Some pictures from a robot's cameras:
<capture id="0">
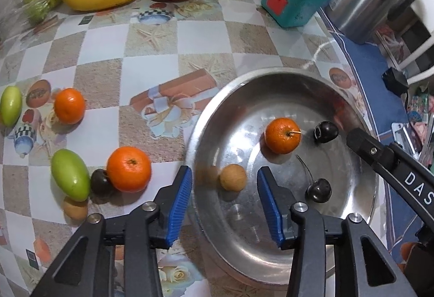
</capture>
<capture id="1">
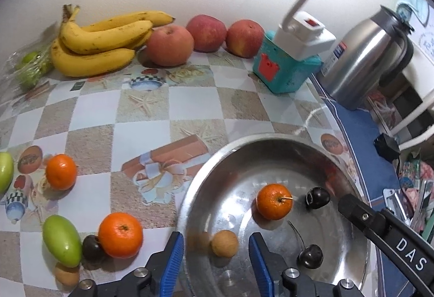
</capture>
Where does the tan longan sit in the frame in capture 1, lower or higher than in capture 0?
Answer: Lower
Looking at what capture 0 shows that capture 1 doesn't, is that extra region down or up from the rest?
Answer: Down
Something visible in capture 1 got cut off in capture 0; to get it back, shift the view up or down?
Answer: Up
